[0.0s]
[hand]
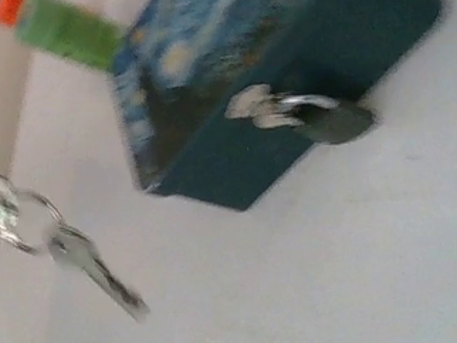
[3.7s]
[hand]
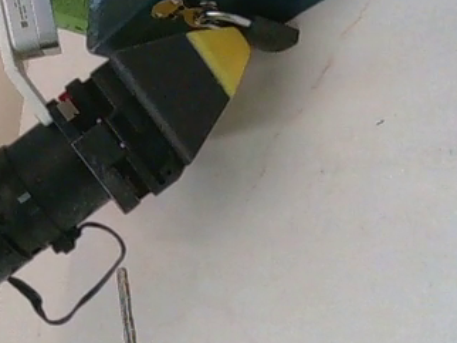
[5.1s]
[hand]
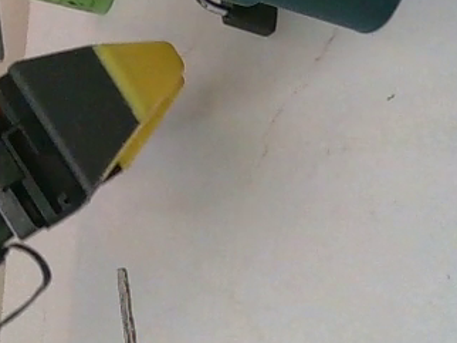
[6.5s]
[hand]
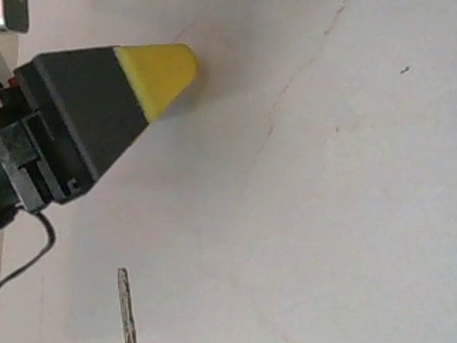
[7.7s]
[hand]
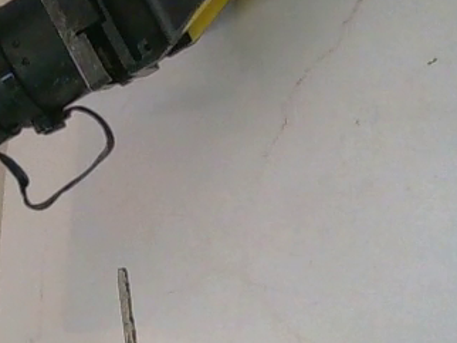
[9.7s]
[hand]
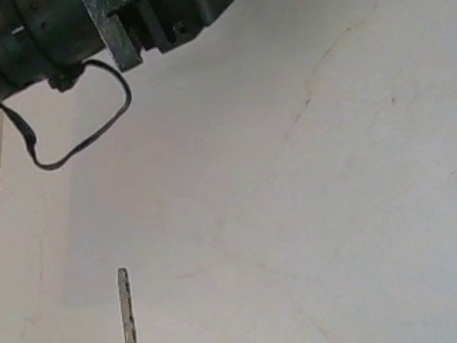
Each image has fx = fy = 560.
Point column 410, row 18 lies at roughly 21.3 centimetres from the camera.
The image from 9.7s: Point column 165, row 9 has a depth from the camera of 20.8 centimetres.
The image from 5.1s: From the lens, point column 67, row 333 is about 50.3 centimetres away.
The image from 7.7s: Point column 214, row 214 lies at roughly 31.0 centimetres from the camera.
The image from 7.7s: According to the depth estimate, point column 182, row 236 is 33.6 centimetres from the camera.
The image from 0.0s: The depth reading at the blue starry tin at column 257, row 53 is 26.9 centimetres.
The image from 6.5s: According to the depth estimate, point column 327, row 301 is 23.9 centimetres from the camera.
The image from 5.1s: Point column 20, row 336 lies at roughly 64.0 centimetres from the camera.
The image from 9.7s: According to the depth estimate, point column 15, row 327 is 60.7 centimetres from the camera.
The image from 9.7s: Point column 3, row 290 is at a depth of 65.7 centimetres.
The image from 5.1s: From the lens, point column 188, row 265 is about 33.8 centimetres away.
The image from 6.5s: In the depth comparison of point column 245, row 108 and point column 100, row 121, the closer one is point column 100, row 121.
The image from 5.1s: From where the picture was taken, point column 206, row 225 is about 32.7 centimetres away.
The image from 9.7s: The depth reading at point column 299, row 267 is 24.9 centimetres.
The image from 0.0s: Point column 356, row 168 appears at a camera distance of 30.5 centimetres.
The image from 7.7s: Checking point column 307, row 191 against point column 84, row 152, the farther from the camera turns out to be point column 84, row 152.
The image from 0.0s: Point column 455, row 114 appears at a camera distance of 27.0 centimetres.
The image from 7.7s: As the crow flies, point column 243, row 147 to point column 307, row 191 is 5.3 centimetres.
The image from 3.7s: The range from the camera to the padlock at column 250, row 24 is 28.6 centimetres.
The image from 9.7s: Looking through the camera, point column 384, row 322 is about 21.3 centimetres away.
